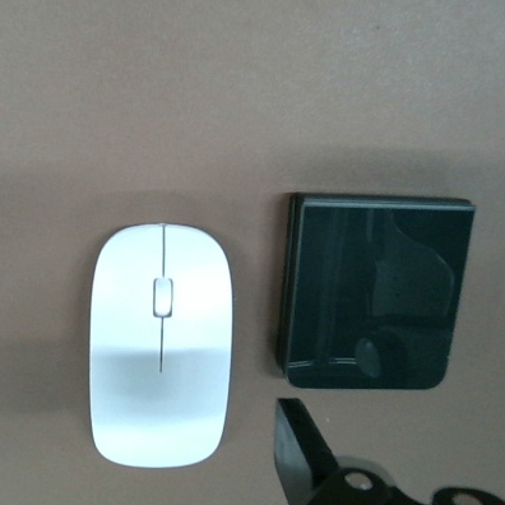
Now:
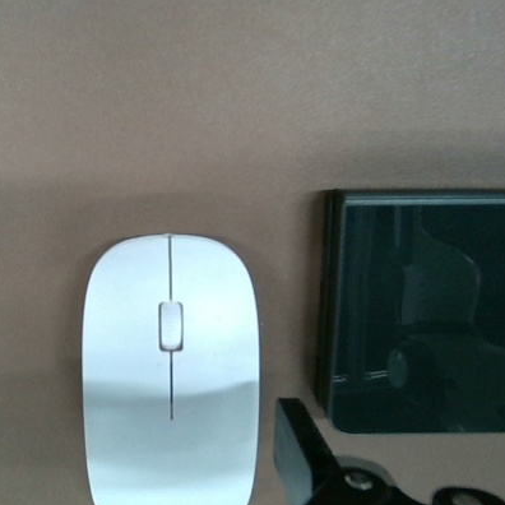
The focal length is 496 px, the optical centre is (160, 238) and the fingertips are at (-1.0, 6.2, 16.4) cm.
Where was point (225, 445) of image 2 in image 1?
[203, 395]
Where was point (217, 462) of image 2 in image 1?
[196, 409]
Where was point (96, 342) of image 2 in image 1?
[101, 309]
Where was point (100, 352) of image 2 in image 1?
[104, 317]
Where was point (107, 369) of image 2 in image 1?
[110, 331]
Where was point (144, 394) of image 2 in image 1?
[139, 352]
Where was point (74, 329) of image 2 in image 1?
[82, 299]
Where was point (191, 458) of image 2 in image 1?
[176, 405]
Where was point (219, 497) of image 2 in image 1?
[197, 439]
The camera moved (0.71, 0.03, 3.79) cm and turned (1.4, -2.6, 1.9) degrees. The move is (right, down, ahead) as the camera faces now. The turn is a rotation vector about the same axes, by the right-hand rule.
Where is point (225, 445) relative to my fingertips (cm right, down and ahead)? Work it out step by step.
Match in image 1: (203, 395)
Lens distortion: small
With the camera's turn undone = (203, 395) rotated by (-1.4, 2.6, -1.9) degrees = (232, 407)
Disparity in y = 407 - 445 = -38 px
Pixels from centre = 407 - 238 = 169 px
Depth = (focal length * move down - pixels from centre * move ahead) / disparity = (496 * 0.03 - 169 * 3.79) / (-38) = (14.88 - 640.51) / (-38) = -625.63 / (-38) = 16.5 cm
Right of the camera = (x - centre x) * depth / focal length = (225 - 160) * 16.5 / 496 = 2.2 cm
Down from the camera = (y - centre y) * depth / focal length = (445 - 238) * 16.5 / 496 = 6.9 cm
From the fingertips = (right, down, depth) - fingertips = (2.2, 6.9, 16.5) - (-1.0, 6.2, 16.4) = (3.2, 0.7, 0.1) cm
Between the fingers? maybe
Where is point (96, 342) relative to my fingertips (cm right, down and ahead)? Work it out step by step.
Match in image 1: (101, 309)
Lens distortion: small
With the camera's turn undone = (101, 309) rotated by (-1.4, 2.6, -1.9) degrees = (126, 323)
Disparity in x = 126 - 96 = 30 px
Pixels from centre = 126 - 160 = -34 px
Depth = (focal length * move right - pixels from centre * move ahead) / disparity = (496 * 0.71 - (-34) * 3.79) / 30 = (352.16 - (-128.86)) / 30 = 481.02 / 30 = 16.0 cm
Right of the camera = (x - centre x) * depth / focal length = (96 - 160) * 16.0 / 496 = -2.1 cm
Down from the camera = (y - centre y) * depth / focal length = (342 - 238) * 16.0 / 496 = 3.4 cm
From the fingertips = (right, down, depth) - fingertips = (-2.1, 3.4, 16.0) - (-1.0, 6.2, 16.4) = (-1.1, -2.8, -0.4) cm
Between the fingers? no
